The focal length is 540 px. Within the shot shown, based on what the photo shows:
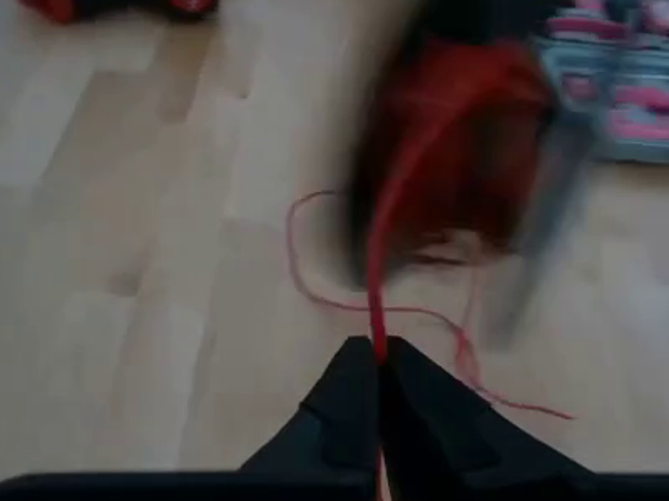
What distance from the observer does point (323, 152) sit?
16.30 inches

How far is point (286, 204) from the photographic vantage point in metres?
0.38

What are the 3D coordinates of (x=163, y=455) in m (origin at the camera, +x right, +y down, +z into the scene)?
(-0.087, 0.103, 0.268)

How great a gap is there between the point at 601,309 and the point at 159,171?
1.033 ft

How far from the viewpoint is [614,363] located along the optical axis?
1.105 feet

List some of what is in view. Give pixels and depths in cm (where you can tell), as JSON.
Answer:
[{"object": "red wire", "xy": [375, 299]}, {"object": "blurred spool", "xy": [464, 124], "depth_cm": 11.6}]

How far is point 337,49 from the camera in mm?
495

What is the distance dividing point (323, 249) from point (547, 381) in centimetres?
16.0

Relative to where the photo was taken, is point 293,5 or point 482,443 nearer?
point 482,443

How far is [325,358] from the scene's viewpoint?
313 millimetres

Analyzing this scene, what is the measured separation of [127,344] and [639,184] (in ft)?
1.32

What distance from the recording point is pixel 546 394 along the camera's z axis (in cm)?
31.8

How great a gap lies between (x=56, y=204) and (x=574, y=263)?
0.35 metres

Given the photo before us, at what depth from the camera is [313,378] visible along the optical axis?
305 mm

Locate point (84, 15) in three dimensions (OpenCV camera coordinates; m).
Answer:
(-0.216, -0.202, 0.469)

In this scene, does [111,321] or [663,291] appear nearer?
[111,321]

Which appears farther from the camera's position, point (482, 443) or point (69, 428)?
point (69, 428)

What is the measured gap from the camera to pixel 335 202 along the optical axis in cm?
38.5
